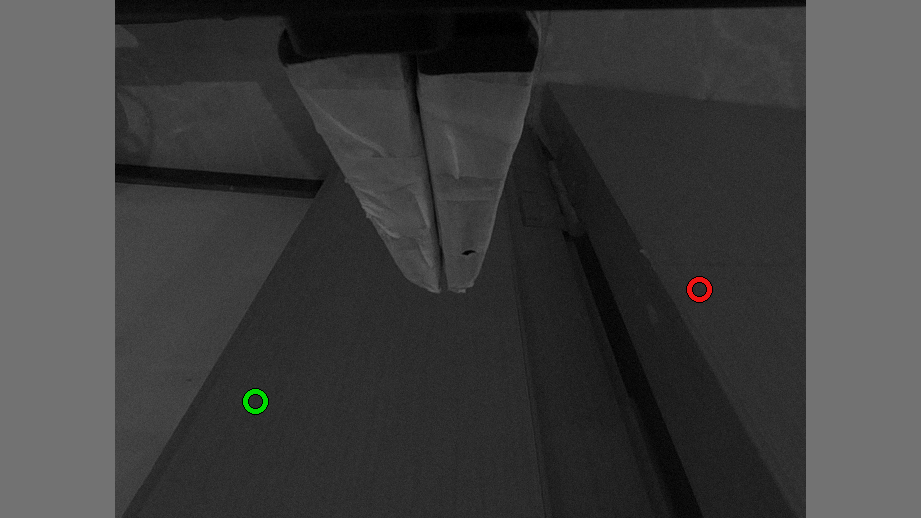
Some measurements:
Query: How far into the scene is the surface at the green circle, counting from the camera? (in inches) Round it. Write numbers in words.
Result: ten inches
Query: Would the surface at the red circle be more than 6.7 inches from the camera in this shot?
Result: yep
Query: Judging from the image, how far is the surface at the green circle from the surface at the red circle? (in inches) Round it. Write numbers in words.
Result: ten inches
